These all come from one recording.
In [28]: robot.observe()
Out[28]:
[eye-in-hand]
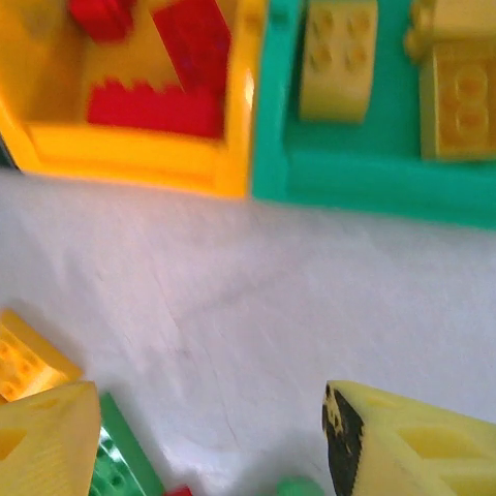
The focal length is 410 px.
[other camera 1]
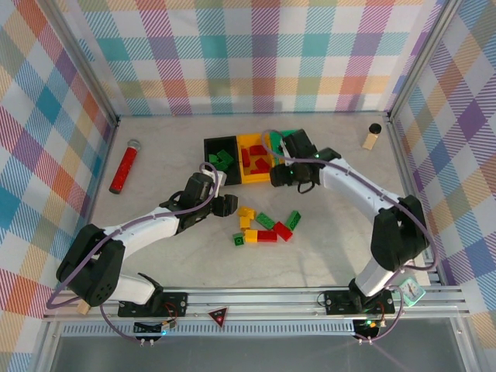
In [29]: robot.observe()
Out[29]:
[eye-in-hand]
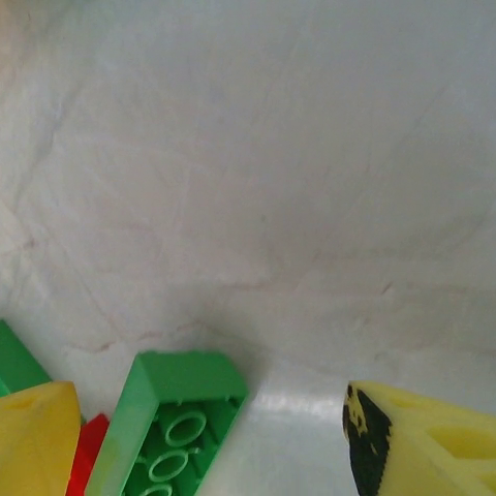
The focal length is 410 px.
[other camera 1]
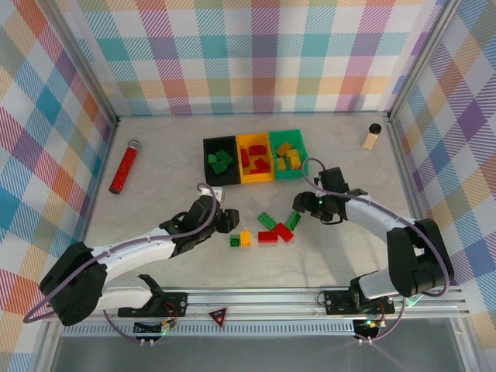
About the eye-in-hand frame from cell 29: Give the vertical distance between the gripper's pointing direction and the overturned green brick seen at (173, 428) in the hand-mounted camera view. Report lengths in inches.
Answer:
1.2 in down relative to the gripper axis.
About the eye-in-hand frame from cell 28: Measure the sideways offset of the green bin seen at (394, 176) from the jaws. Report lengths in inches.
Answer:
Estimate: 3.0 in right.
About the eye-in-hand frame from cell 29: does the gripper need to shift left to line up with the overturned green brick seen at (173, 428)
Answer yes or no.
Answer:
yes
